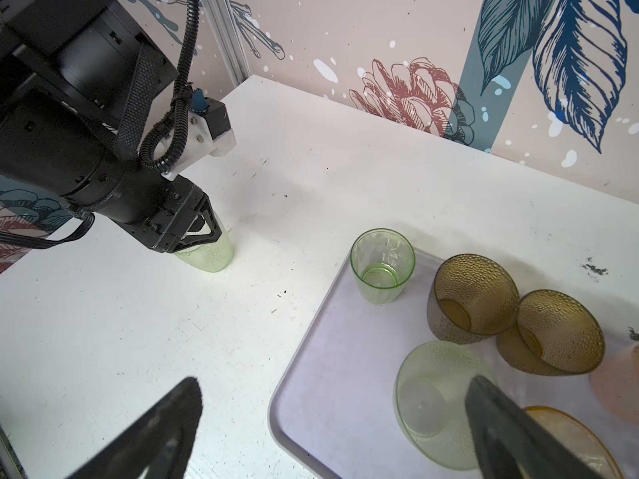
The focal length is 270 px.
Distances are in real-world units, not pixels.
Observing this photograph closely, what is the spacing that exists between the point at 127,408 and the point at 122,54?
1.188 feet

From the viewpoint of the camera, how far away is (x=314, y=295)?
0.379m

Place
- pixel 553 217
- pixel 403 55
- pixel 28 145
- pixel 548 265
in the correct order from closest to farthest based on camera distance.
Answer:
pixel 28 145 < pixel 548 265 < pixel 553 217 < pixel 403 55

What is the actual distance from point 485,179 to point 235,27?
0.649 metres

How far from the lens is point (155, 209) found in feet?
0.835

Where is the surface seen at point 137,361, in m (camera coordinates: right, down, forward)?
(-0.237, 0.150, 0.370)

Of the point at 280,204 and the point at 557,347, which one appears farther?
the point at 280,204

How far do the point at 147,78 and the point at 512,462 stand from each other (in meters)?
0.249

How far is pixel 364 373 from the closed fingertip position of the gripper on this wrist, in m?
0.250

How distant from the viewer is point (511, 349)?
268mm

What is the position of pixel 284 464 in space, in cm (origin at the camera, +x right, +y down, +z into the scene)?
(-3.6, 22.3, 29.1)

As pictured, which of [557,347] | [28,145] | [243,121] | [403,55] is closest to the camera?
[28,145]

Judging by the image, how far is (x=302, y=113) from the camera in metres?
0.591

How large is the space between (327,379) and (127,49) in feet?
1.083

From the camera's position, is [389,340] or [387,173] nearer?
[389,340]

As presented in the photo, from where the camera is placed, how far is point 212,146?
0.286 m

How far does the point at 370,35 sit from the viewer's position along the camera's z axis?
473 millimetres

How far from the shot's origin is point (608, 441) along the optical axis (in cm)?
25.4

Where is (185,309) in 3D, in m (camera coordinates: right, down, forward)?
(-0.190, 0.093, 0.398)

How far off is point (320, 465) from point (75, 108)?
0.349 m

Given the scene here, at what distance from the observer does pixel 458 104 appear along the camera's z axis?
0.459m

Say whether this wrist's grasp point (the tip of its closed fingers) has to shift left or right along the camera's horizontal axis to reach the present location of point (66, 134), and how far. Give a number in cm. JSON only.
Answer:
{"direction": "left", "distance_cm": 16.6}

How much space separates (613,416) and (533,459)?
0.344 m

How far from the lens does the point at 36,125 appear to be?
0.168 m

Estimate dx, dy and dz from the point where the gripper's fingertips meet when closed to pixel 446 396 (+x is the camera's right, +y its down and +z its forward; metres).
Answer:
(0.093, 0.063, 0.106)

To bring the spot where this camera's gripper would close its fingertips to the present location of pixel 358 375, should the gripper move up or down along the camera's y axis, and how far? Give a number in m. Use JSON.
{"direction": "down", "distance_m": 0.101}

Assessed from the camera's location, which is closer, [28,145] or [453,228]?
[28,145]
